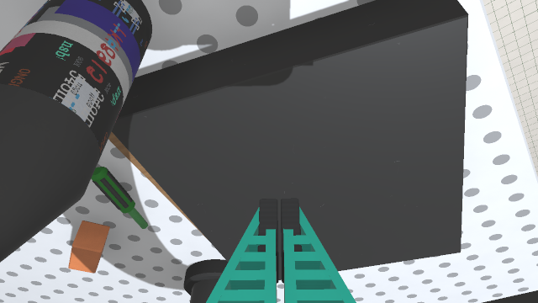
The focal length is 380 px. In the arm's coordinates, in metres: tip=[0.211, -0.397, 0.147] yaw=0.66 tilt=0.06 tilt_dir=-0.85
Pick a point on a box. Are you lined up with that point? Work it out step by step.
Box: at (319, 131)
Going straight down, the gripper lands at: (275, 24)
Gap right in the image ≈ 0.028 m
Gap up in the image ≈ -0.052 m
Image right, in the arm's axes = (cos(yaw), sin(yaw)) = (cos(0.66), sin(0.66)) = (0.790, 0.613)
Image up, in the arm's axes = (-sin(yaw), cos(yaw)) = (-0.613, 0.790)
Move = gap right × image right + gap up × image up = 0.028 × (0.790, 0.613) + (-0.052) × (-0.613, 0.790) = (0.054, -0.024) m
New position = tip + move = (0.211, -0.397) + (0.054, -0.024) = (0.265, -0.421) m
Length of the move = √(0.054² + (-0.024)²) = 0.059 m
Lined up (within 0.02 m)? 0.059 ≥ 0.02, so no
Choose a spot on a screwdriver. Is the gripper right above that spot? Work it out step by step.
Screwdriver: at (117, 194)
Going straight down, the gripper lands at: (275, 24)
Gap right in the image ≈ -0.152 m
Gap up in the image ≈ -0.160 m
Image right, in the arm's axes = (cos(yaw), sin(yaw)) = (cos(0.66), sin(0.66)) = (0.790, 0.613)
Image up, in the arm's axes = (-sin(yaw), cos(yaw)) = (-0.613, 0.790)
Move = gap right × image right + gap up × image up = -0.152 × (0.790, 0.613) + (-0.160) × (-0.613, 0.790) = (-0.022, -0.220) m
New position = tip + move = (0.211, -0.397) + (-0.022, -0.220) = (0.189, -0.617) m
Length of the move = √((-0.022)² + (-0.220)²) = 0.221 m
Lined up (within 0.02 m)? 0.221 ≥ 0.02, so no
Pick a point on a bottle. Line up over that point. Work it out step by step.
Bottle: at (61, 105)
Going straight down, the gripper lands at: (275, 24)
Gap right in the image ≈ -0.088 m
Gap up in the image ≈ 0.025 m (as if seen from straight overhead; perspective puts the point's pixel below the landing spot)
Image right, in the arm's axes = (cos(yaw), sin(yaw)) = (cos(0.66), sin(0.66)) = (0.790, 0.613)
Image up, in the arm's axes = (-sin(yaw), cos(yaw)) = (-0.613, 0.790)
Move = gap right × image right + gap up × image up = -0.088 × (0.790, 0.613) + 0.025 × (-0.613, 0.790) = (-0.085, -0.034) m
New position = tip + move = (0.211, -0.397) + (-0.085, -0.034) = (0.126, -0.431) m
Length of the move = √((-0.085)² + (-0.034)²) = 0.092 m
Lined up before the move (within 0.02 m)? 0.092 ≥ 0.02, so no
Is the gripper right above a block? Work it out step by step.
Block: at (88, 247)
Going straight down, the gripper lands at: (275, 24)
Gap right in the image ≈ -0.201 m
Gap up in the image ≈ -0.229 m
Image right, in the arm's axes = (cos(yaw), sin(yaw)) = (cos(0.66), sin(0.66)) = (0.790, 0.613)
Image up, in the arm's axes = (-sin(yaw), cos(yaw)) = (-0.613, 0.790)
Move = gap right × image right + gap up × image up = -0.201 × (0.790, 0.613) + (-0.229) × (-0.613, 0.790) = (-0.018, -0.304) m
New position = tip + move = (0.211, -0.397) + (-0.018, -0.304) = (0.193, -0.701) m
Length of the move = √((-0.018)² + (-0.304)²) = 0.305 m
Lined up (within 0.02 m)? 0.305 ≥ 0.02, so no
